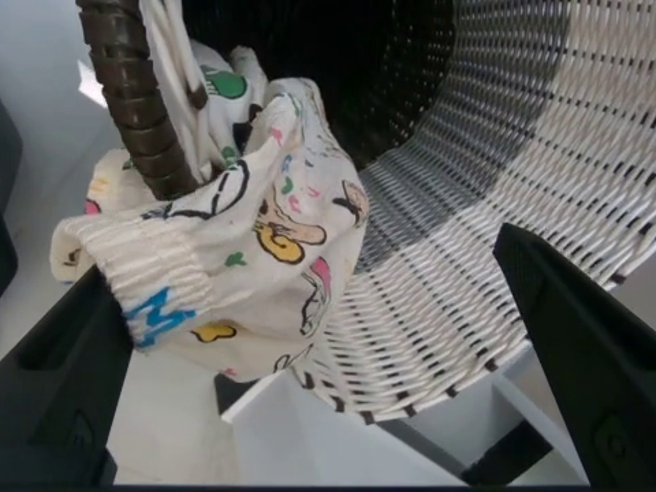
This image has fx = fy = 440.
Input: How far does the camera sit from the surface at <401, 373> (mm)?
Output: 352 millimetres
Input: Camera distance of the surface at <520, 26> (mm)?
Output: 423 millimetres
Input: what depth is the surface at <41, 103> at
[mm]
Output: 528 millimetres
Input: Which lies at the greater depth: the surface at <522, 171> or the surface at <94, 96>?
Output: The surface at <94, 96>
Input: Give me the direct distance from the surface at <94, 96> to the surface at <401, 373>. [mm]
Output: 497 millimetres
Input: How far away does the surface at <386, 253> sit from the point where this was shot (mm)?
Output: 449 millimetres
